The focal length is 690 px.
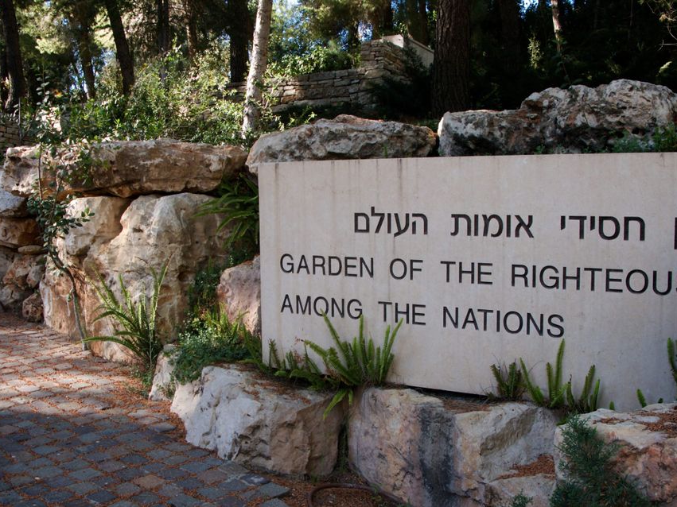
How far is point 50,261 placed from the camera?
7.19 meters

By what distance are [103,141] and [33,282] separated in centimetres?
195

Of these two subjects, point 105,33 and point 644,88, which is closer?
point 644,88

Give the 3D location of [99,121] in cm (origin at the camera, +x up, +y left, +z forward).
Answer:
(144, 261, 752)

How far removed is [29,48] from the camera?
21918mm

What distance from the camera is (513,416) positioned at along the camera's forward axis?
388 cm

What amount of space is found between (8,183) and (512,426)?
607cm

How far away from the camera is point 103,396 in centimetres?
541

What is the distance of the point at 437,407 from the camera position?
4.11m

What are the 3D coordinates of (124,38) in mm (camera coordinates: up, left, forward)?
(4810, 4784, 15436)

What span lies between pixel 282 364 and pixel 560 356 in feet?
6.19

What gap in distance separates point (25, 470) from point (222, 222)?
8.83 feet

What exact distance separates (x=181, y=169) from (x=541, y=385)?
3795mm

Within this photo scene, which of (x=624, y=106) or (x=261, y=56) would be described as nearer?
(x=624, y=106)

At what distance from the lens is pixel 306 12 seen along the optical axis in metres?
20.4

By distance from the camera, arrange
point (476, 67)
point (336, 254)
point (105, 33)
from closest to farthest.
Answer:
point (336, 254) → point (476, 67) → point (105, 33)

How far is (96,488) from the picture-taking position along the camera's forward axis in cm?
392

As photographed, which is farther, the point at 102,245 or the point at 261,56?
the point at 261,56

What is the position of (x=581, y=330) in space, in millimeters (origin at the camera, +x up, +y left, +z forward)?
(-428, -1351, 3861)

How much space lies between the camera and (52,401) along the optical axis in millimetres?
5235

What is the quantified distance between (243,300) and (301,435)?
1413 mm

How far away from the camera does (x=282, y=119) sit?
12.1m

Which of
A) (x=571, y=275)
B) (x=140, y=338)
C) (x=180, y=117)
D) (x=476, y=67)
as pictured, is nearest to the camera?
(x=571, y=275)
